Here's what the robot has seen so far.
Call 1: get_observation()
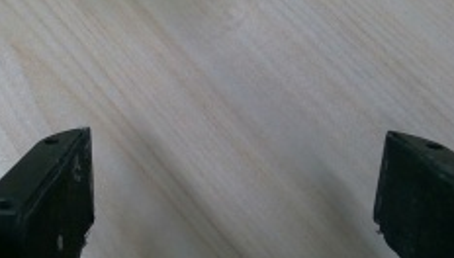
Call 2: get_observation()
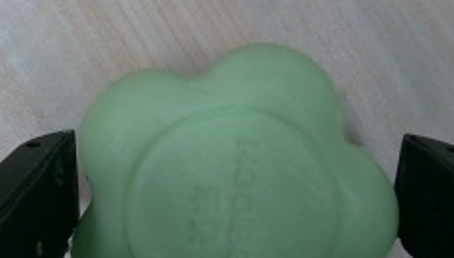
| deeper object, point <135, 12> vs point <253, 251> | point <135, 12> |
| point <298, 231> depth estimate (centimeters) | 8 |
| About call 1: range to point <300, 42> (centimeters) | 13 |
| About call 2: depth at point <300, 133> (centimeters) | 8 |
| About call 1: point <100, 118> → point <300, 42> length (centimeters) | 7 |
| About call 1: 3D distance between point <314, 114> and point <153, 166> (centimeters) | 5 |
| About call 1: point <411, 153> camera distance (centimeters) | 9 |
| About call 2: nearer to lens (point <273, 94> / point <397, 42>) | point <273, 94> |
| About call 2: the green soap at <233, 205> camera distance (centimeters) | 8 |
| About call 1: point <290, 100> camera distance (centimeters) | 13 |
